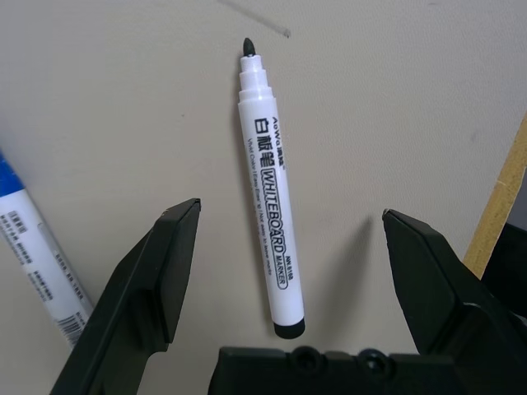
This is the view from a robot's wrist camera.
What does the black-tipped marker measure across? Tell me briefly. Answer: 14 millimetres or so.
Next: overall length of the black-tipped marker. Tell me briefly. Answer: 125 millimetres.
